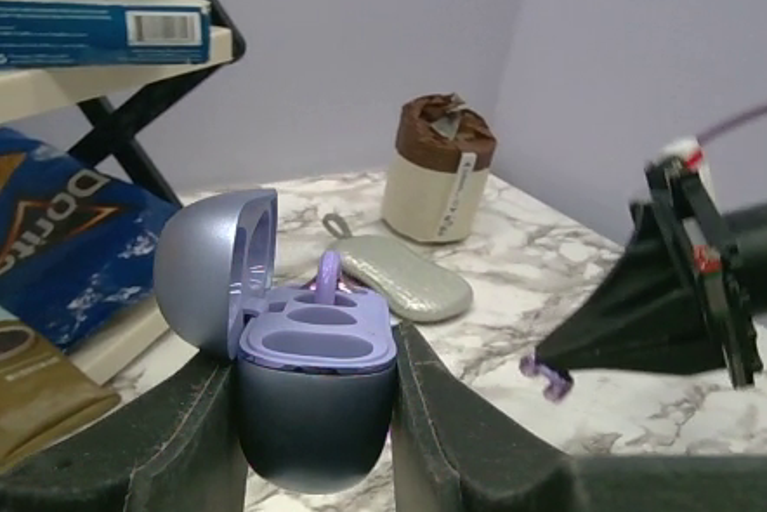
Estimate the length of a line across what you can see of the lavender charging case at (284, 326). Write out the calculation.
True size ≈ 5.2 cm
Endpoints: (210, 198), (369, 471)
Apparent size = √((369 - 210)² + (471 - 198)²) = 316 px
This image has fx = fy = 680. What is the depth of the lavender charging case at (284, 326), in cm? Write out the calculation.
Depth = focal length × true size / apparent size = 680 × 5.2 / 316 = 11.2 cm
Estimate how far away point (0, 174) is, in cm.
56.6
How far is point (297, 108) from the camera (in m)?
0.826
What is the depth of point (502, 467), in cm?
7.2
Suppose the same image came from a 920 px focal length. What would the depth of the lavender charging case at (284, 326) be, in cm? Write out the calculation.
Depth = focal length × true size / apparent size = 920 × 5.2 / 316 = 15.1 cm
